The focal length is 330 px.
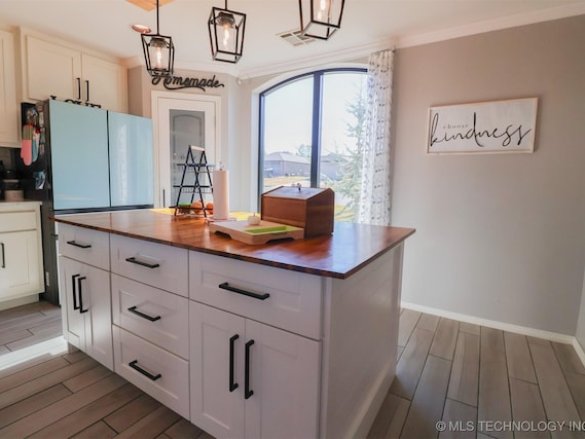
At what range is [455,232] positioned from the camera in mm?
2764

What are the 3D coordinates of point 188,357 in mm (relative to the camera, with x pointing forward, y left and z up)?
(1383, 438, -582)

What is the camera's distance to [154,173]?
3.67 metres

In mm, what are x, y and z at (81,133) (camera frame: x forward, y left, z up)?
(2937, 1884, 772)

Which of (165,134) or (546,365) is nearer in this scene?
(546,365)

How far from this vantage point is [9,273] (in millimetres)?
2804

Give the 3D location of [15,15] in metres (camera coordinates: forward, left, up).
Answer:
(2.70, 2.27, 1.67)

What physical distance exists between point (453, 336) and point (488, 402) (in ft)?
2.56

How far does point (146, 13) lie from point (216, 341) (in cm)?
268

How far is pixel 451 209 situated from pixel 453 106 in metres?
0.85

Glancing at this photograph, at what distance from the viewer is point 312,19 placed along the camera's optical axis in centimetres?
118

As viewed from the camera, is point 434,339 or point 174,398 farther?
point 434,339

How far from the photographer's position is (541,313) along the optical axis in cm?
248

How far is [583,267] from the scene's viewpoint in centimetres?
232

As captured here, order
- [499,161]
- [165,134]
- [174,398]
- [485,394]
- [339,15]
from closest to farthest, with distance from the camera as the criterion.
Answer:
[339,15], [174,398], [485,394], [499,161], [165,134]

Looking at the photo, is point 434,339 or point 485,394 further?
point 434,339

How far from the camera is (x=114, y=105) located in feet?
11.9

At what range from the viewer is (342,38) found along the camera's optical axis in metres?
2.98

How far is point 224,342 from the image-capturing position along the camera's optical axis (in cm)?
125

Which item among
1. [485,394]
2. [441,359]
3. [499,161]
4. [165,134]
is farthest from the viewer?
[165,134]

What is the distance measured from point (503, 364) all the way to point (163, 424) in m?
2.05

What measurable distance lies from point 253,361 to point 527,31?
9.60 feet

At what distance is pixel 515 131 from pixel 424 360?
1.82 metres
